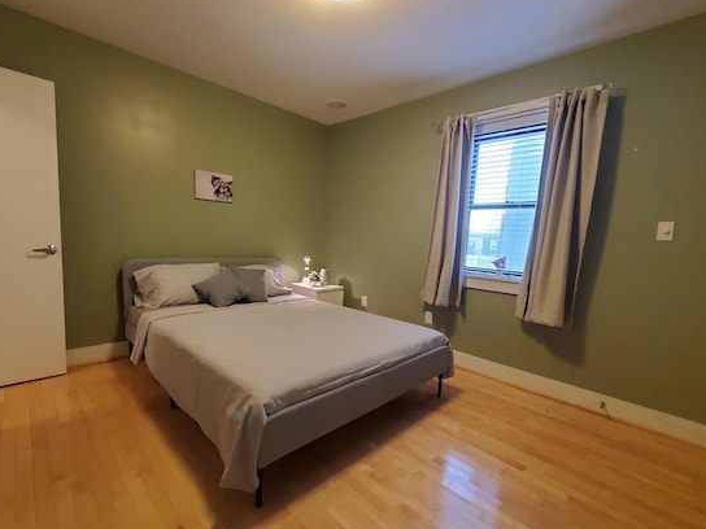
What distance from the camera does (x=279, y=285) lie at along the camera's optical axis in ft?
11.2

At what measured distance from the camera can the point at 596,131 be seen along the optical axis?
2369 millimetres

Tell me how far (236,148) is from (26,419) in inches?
108

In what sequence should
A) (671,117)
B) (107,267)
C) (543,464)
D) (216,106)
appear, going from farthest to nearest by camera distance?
(216,106) → (107,267) → (671,117) → (543,464)

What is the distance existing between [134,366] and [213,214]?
1563 mm

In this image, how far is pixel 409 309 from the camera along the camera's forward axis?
11.6 ft

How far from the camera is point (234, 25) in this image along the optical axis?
2300 mm

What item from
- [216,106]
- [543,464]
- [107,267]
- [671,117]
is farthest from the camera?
[216,106]

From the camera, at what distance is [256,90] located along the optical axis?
333 centimetres

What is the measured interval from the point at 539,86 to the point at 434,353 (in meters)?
2.21

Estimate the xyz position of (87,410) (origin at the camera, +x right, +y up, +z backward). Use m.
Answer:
(-1.69, -0.93, -2.01)

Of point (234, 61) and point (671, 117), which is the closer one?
point (671, 117)

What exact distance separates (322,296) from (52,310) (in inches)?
91.2

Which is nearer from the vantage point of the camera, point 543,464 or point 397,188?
point 543,464

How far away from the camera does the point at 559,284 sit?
8.09 feet

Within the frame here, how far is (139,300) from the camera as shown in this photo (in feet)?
8.79

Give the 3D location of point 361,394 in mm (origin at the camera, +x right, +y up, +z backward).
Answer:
(39, -698, -1775)

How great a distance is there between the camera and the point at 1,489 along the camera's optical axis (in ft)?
4.45

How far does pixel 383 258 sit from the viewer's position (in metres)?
3.76

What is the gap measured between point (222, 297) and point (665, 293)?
3108 mm

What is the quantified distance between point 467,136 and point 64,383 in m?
3.75

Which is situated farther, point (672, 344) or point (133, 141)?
point (133, 141)

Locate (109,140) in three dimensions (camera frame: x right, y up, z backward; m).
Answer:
(-1.98, 1.00, -2.65)
